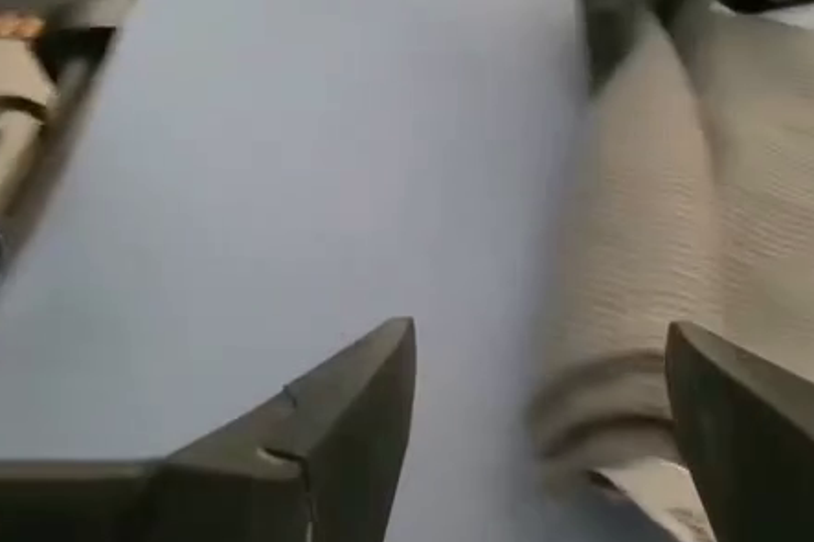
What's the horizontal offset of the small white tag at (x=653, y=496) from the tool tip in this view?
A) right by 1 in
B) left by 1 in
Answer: A)
